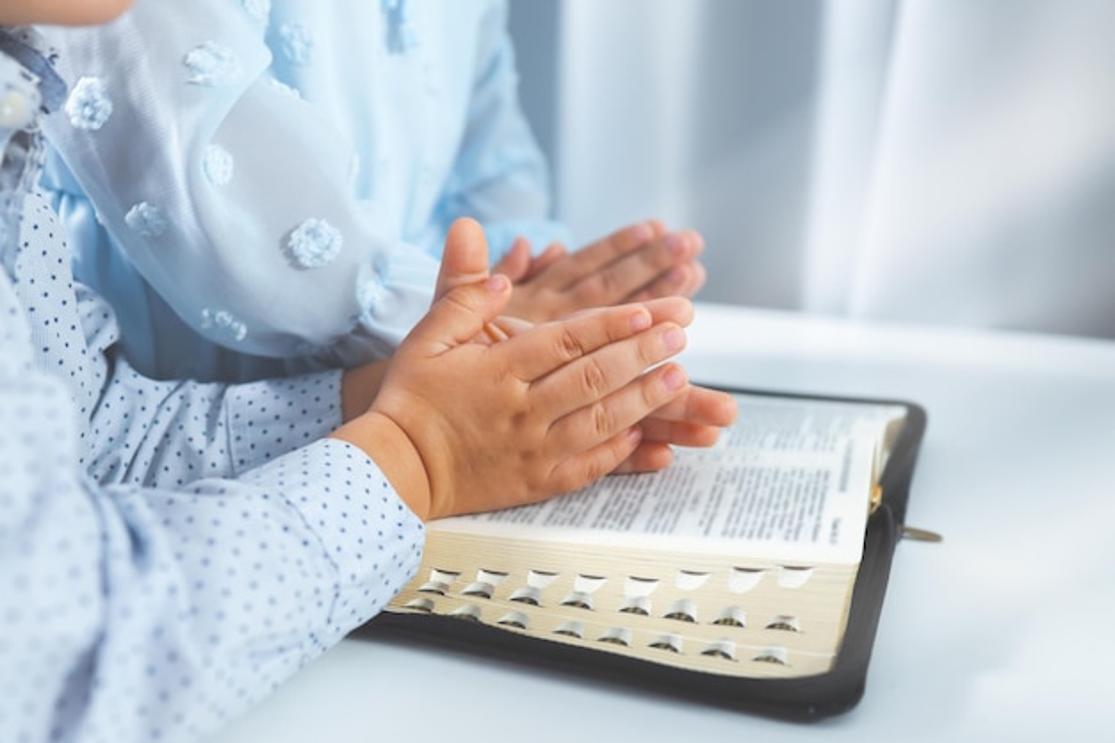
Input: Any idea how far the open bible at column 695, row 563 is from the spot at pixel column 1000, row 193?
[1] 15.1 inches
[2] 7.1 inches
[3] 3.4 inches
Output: 1
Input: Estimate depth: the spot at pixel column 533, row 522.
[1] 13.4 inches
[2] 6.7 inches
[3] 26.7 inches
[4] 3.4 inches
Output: 3
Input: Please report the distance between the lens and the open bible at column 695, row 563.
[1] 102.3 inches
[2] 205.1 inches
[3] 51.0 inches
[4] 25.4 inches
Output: 4
